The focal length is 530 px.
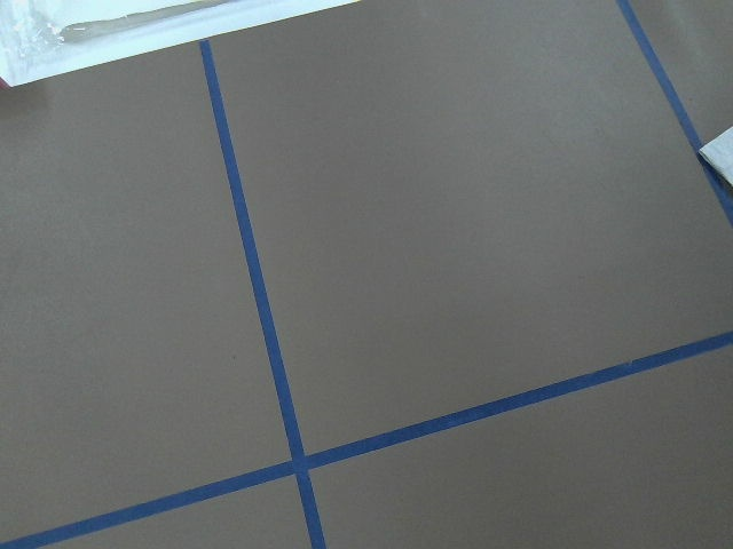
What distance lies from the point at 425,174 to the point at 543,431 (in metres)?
0.23

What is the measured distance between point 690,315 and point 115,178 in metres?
0.50

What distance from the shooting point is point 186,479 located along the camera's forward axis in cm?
40.3

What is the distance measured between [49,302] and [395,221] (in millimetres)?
297

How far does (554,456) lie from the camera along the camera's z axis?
0.40 m

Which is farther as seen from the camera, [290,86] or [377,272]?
[290,86]

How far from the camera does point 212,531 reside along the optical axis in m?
0.39

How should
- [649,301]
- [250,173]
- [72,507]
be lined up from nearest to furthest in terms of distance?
[72,507], [649,301], [250,173]

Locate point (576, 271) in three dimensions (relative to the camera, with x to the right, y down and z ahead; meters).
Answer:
(0.174, -0.005, 0.442)

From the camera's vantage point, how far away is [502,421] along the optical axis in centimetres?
41.0

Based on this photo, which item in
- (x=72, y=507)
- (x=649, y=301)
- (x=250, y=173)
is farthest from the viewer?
(x=250, y=173)

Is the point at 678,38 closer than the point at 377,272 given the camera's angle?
No

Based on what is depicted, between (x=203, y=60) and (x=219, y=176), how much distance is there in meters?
0.12

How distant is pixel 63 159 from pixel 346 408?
338 millimetres

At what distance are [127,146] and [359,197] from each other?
0.22 meters

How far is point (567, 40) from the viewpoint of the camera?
50.4 cm

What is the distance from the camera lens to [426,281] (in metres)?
0.44

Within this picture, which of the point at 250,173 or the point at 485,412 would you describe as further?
the point at 250,173

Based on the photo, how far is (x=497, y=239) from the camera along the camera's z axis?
1.478 ft

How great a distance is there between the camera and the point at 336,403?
416 millimetres

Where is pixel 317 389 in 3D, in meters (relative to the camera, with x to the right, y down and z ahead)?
(-0.039, 0.088, 0.419)

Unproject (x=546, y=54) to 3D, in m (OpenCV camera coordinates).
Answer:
(0.169, -0.210, 0.501)

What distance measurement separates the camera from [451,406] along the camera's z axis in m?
0.41
